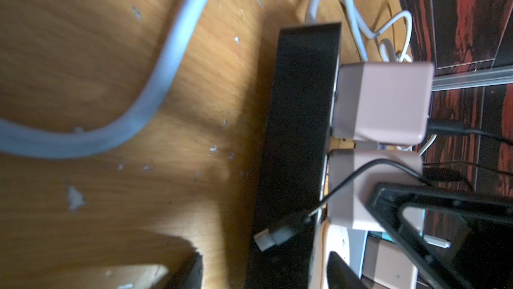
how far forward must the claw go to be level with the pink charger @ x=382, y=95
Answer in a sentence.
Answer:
The along-axis distance from the fingertips to the pink charger @ x=382, y=95 works out to 3.0 centimetres.
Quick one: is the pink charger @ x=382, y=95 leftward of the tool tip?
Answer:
nope
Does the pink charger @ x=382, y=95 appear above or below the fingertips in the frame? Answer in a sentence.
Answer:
In the frame, the pink charger @ x=382, y=95 is above the fingertips.
